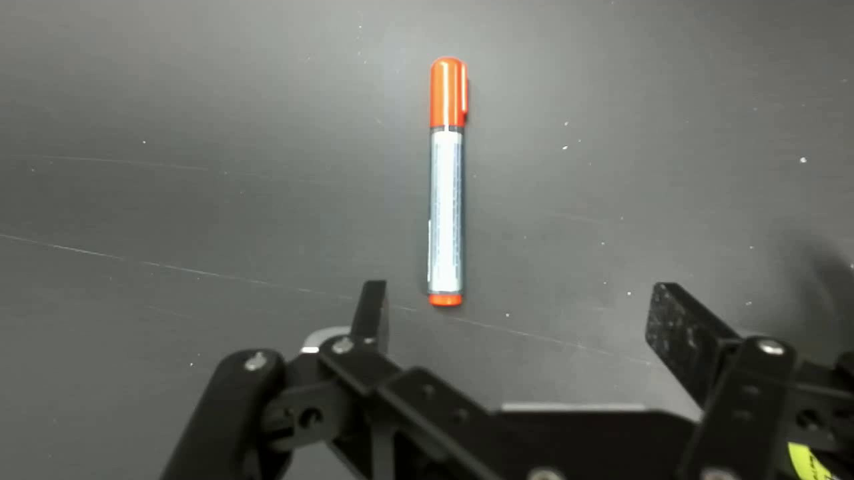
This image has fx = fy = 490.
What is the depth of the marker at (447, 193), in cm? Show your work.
True span ≈ 13.2 cm
Endpoints: (446, 305), (449, 57)
Apparent span = √((449 − 446)² + (305 − 57)²) = 248 px
Distance = focal length × true span / apparent span = 490 × 13.2 / 248 = 26.1 cm
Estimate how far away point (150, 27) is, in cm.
28.0
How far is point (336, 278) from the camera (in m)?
0.276
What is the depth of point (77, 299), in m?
0.290
